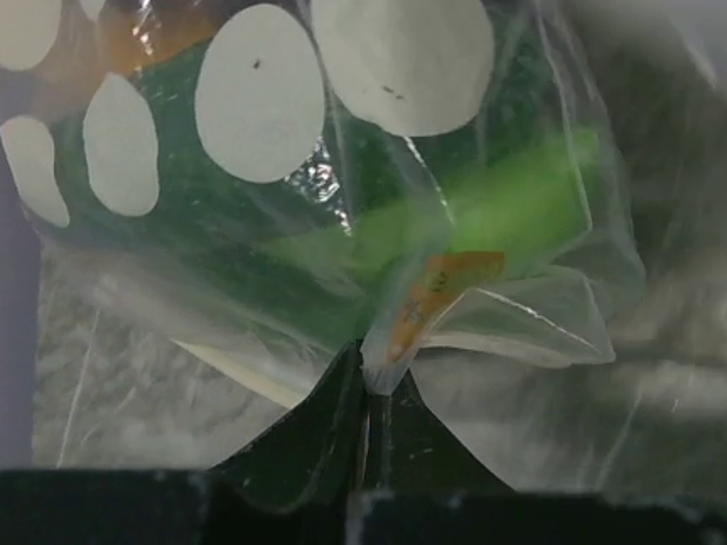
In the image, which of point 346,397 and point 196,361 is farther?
point 196,361

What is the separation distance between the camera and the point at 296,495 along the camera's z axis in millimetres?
70

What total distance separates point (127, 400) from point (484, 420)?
0.559ft

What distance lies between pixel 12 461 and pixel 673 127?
0.351 meters

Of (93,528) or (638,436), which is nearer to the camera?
(93,528)

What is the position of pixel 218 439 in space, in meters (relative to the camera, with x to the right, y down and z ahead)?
(-0.056, 0.065, 0.258)

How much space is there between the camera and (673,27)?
0.580ft

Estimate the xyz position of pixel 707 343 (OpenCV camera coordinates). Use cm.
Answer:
(8.8, 1.8, 16.2)

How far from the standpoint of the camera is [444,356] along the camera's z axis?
0.205 meters

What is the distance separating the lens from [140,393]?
0.288 metres

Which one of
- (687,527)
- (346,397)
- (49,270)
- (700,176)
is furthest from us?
(49,270)

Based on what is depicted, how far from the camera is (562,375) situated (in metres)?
0.183

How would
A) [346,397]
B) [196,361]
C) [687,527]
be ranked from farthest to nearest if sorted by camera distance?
[196,361]
[346,397]
[687,527]

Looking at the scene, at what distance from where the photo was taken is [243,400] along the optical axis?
0.252 m

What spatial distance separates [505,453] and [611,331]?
47 millimetres

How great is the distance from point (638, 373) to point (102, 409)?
0.767 feet

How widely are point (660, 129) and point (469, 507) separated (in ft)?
0.557

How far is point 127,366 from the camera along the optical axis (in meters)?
0.295

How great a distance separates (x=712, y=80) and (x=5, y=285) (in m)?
0.356

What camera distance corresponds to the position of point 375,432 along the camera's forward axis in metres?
0.097

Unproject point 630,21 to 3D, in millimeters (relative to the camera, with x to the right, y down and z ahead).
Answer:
(76, -72, 184)

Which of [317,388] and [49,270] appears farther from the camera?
[49,270]

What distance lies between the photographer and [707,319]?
0.163 metres
